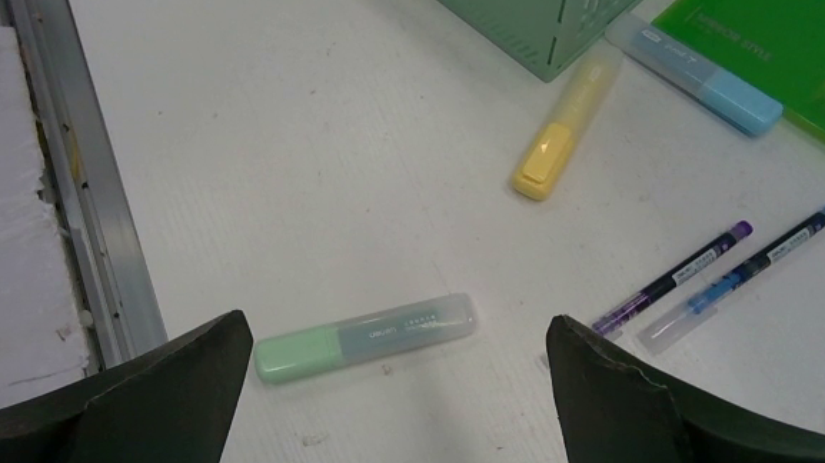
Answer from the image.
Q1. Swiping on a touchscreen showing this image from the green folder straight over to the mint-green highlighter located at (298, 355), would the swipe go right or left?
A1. left

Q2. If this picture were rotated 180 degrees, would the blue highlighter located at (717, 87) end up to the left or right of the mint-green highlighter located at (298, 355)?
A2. left

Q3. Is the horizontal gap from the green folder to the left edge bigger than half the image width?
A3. yes

